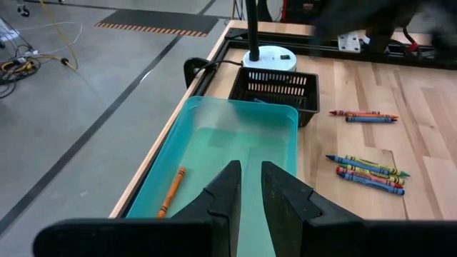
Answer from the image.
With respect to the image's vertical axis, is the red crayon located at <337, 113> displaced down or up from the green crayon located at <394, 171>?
up

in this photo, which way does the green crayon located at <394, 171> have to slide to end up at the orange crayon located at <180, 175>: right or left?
left

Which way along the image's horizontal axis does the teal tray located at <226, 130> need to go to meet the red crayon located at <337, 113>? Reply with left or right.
right

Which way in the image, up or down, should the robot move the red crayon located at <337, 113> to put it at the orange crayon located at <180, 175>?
down

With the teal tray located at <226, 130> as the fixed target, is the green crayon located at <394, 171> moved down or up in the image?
up

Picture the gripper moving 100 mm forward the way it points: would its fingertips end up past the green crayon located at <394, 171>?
Nope

